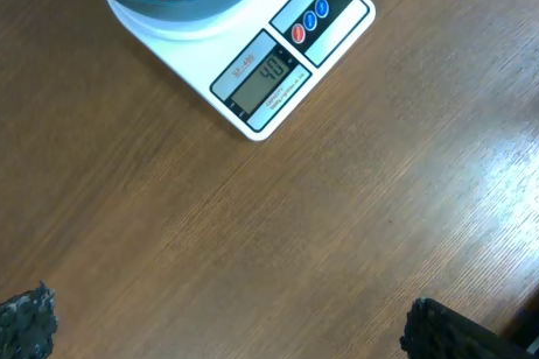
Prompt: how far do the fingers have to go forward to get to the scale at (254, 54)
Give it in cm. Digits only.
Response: 25

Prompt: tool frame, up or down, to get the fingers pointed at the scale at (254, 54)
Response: up

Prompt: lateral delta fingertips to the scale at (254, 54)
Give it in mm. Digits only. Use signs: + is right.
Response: 15

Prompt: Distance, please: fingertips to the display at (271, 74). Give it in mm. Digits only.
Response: 249

